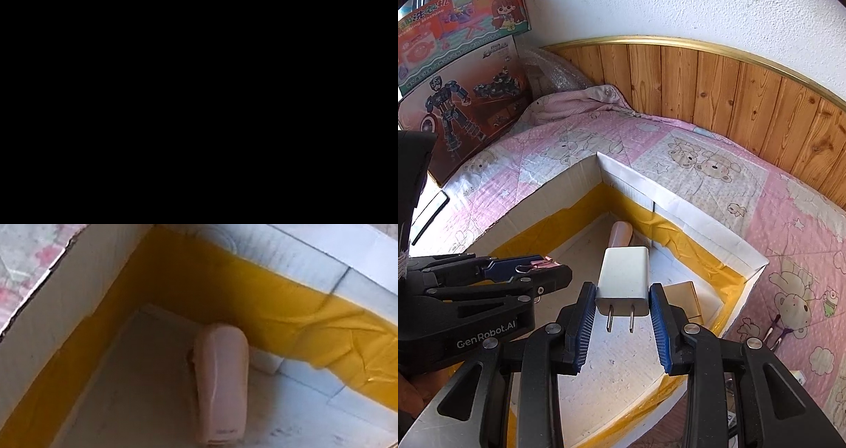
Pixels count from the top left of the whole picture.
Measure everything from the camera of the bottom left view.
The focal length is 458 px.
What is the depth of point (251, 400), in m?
0.26
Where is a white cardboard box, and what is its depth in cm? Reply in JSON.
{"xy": [365, 278], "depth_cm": 19.2}
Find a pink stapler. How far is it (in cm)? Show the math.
Pixel: (220, 392)
Opposite edges: (195, 385), (247, 390)
Size in the image = √((247 - 195)² + (390 - 385)²) = 52 px
Real size ≈ 2.5 cm
Distance = focal length × real size / size in the image = 458 × 2.5 / 52 = 22.0 cm
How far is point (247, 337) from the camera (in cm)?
24.9
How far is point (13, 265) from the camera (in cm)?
25.2
